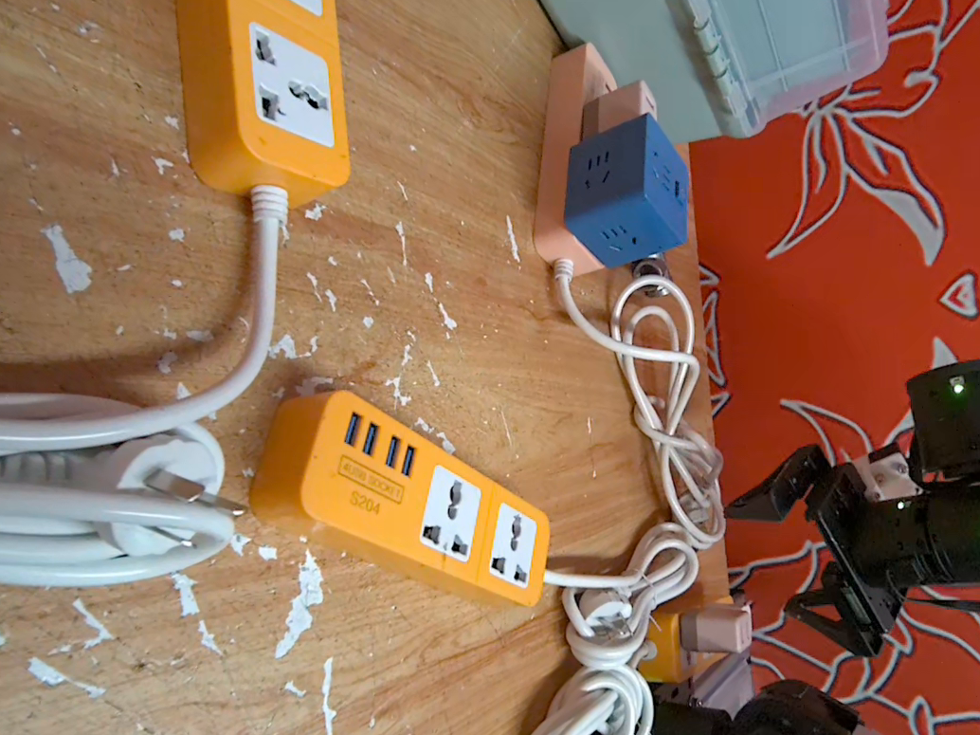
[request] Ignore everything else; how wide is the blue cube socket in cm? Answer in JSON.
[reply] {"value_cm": 8.3}
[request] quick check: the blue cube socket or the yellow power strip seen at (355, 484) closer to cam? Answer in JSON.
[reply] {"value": "yellow power strip"}
